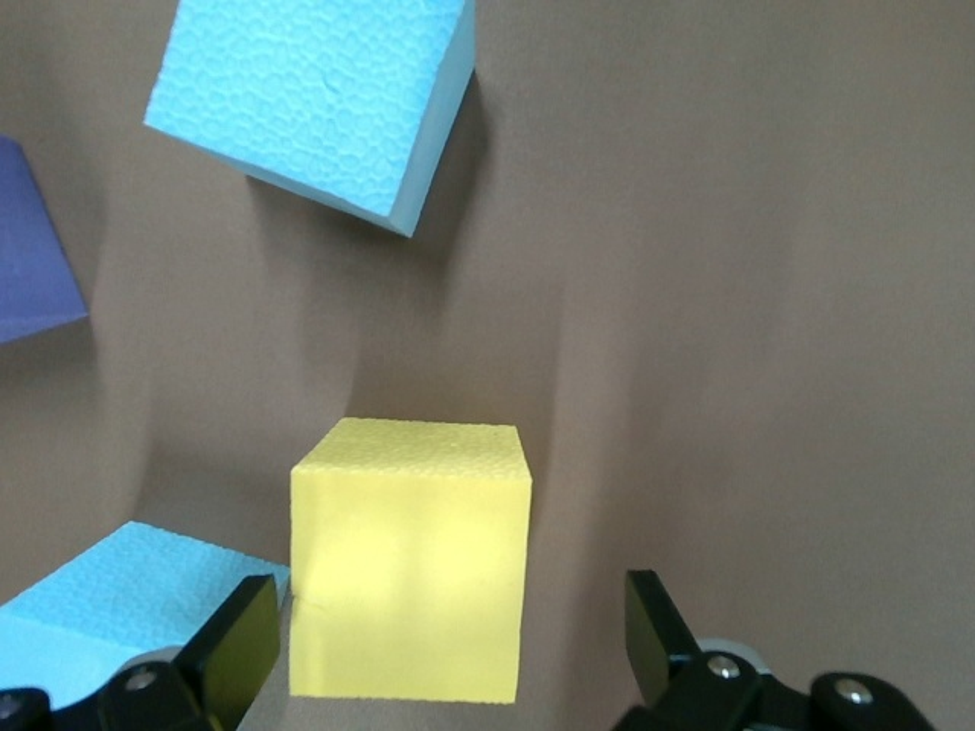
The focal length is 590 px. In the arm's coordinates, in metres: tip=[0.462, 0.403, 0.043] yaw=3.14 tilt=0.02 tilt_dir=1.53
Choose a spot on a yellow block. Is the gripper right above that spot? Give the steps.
Yellow block: at (409, 558)
Spot straight below the gripper: (452, 582)
Offset right in the picture ~ -0.009 m
Offset up in the picture ~ 0.016 m
Picture right, in the arm's axes = (cos(yaw), sin(yaw)) = (cos(3.14), sin(3.14)) = (-1.000, 0.002)
Picture up, in the arm's axes = (-sin(yaw), cos(yaw)) = (-0.002, -1.000)
Move = offset right * picture right + offset up * picture up = -0.009 * (-1.000, 0.002) + 0.016 * (-0.002, -1.000) = (0.009, -0.016) m
Goal = tip + move = (0.462, 0.403) + (0.009, -0.016) = (0.471, 0.387) m
Length of the move = sqrt(0.009**2 + (-0.016)**2) = 0.018 m
Lined up (within 0.02 m)? 0.018 < 0.02, so yes
